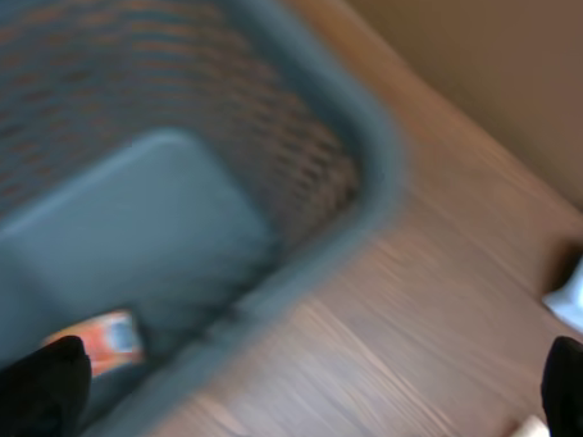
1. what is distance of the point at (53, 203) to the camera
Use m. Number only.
0.466
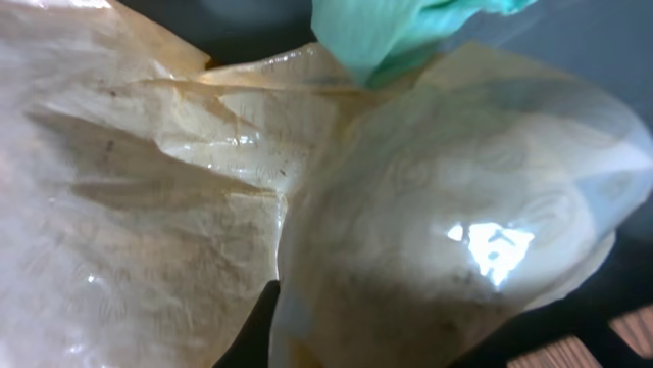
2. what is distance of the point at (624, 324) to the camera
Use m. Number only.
0.108
